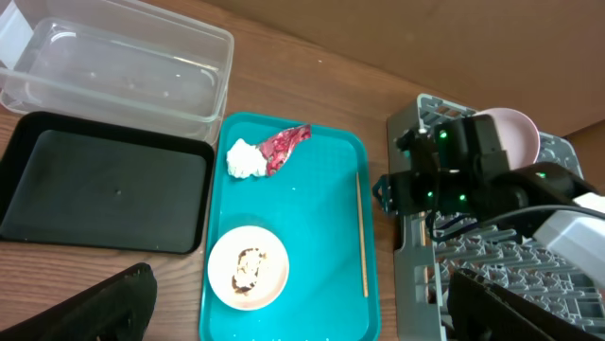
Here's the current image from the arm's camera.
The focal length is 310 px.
Looking at the image, does the white bowl at (247, 237) sit to the right of the end effector? -> No
How far is it, along the gripper's heading, from the fingertips to the white bowl at (247, 237)? No need to be exact. -> 323 millimetres
